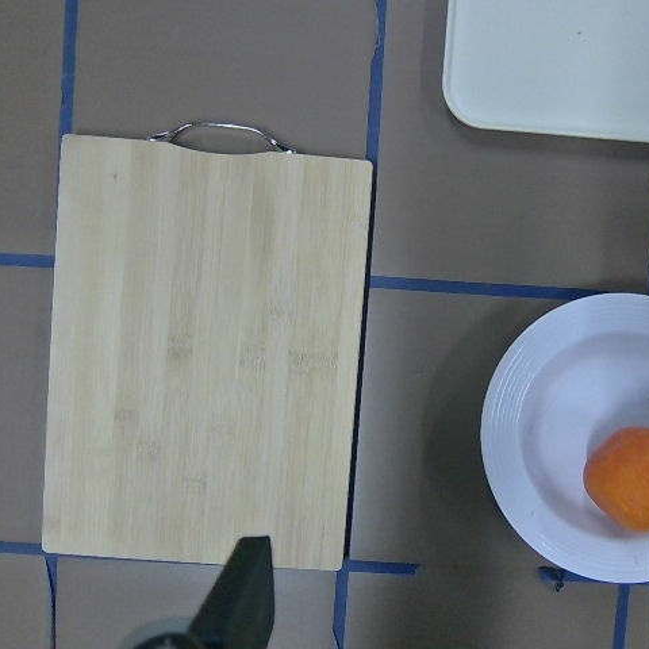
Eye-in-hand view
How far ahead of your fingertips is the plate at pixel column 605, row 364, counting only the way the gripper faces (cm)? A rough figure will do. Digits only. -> 35
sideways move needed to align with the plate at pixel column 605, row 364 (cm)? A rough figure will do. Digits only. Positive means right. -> 14
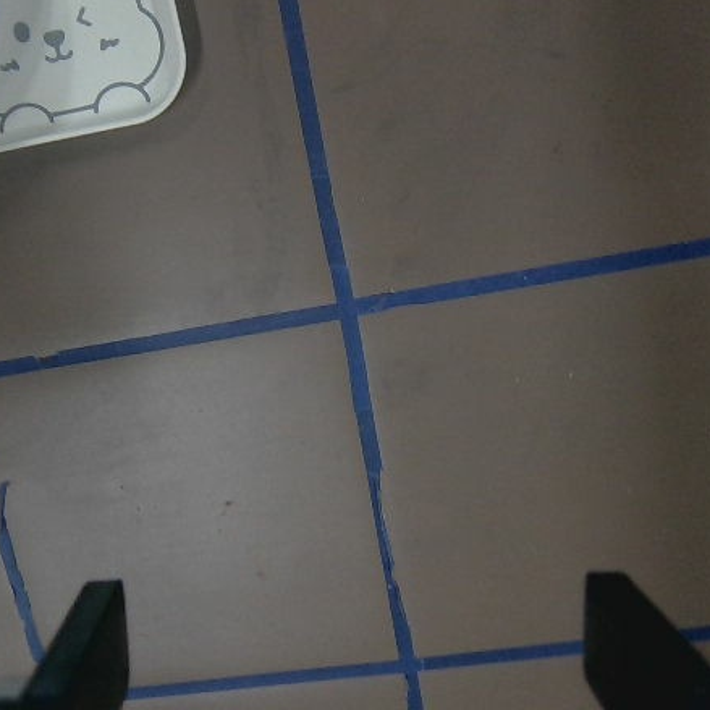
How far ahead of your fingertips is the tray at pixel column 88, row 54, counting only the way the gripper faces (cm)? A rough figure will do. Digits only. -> 26
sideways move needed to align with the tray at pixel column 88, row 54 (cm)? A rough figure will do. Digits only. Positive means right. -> -12
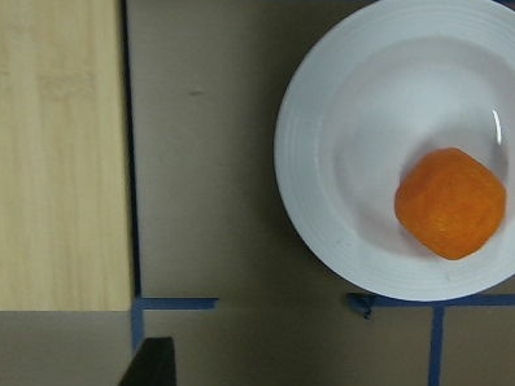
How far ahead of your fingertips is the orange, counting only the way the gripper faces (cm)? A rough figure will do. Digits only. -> 24
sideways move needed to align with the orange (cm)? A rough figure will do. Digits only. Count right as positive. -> 8
